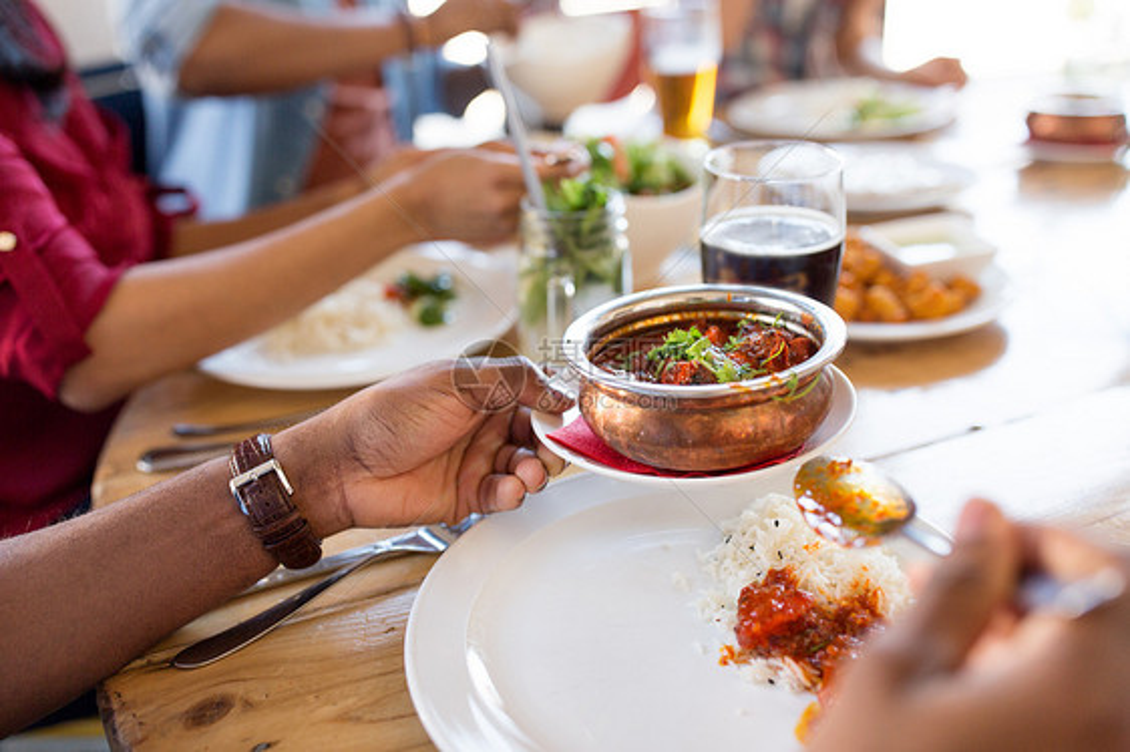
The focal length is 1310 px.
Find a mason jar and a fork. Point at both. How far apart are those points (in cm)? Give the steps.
Mason jar: pixel (568, 272), depth ≈ 87.2 cm
Fork: pixel (312, 592), depth ≈ 67.6 cm
Gap across the image ≈ 22.3 cm
Depth gap = 87.2 - 67.6 = 19.6 cm
Total distance = √(gap across the image² + depth gap²) = √(22.3² + 19.6²) = 29.7 cm
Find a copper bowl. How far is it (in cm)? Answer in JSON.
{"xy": [704, 405], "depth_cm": 60.8}
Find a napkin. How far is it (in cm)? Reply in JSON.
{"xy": [630, 465], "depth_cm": 64.8}
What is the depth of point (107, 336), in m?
0.895
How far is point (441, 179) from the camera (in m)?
0.974
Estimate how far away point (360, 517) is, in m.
0.712
